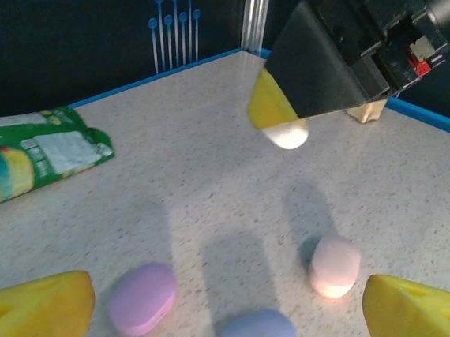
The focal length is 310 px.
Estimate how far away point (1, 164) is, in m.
0.321
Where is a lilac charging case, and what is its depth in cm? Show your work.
Pixel: (143, 297)
Edge pixels: (124, 279), (162, 317)
Apparent size = sqrt((162 - 124)^2 + (317 - 279)^2) = 54 px
Actual size ≈ 4.3 cm
Depth = focal length * actual size / apparent size = 310 * 4.3 / 54 = 24.7 cm
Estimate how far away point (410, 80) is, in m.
0.153
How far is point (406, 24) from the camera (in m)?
0.140
